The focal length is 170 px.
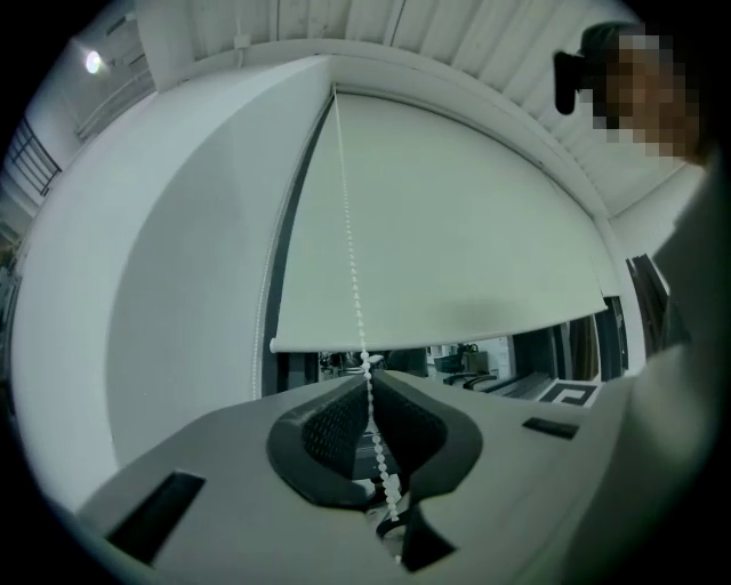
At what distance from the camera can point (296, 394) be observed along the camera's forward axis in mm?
72

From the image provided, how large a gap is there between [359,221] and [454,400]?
328 mm

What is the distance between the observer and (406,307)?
0.283 meters

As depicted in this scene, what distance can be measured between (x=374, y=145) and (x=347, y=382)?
0.597 metres

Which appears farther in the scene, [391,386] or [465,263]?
[465,263]

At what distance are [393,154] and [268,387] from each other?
632 millimetres

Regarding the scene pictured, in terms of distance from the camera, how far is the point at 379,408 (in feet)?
0.303

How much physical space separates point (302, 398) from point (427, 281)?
28.3 centimetres

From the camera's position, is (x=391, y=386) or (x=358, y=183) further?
(x=358, y=183)

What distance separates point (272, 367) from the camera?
251 millimetres

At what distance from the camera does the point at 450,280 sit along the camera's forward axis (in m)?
0.311

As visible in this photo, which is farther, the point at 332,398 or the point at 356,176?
the point at 356,176

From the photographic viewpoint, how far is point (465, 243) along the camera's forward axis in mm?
347

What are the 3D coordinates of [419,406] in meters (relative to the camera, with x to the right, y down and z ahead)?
(0.023, 0.050, 0.065)

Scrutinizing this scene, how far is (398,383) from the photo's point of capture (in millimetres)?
86

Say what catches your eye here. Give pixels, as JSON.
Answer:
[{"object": "bead chain", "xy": [351, 251]}]

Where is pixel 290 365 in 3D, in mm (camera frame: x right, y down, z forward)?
(-137, 135, 285)

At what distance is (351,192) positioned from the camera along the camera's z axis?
1.145ft
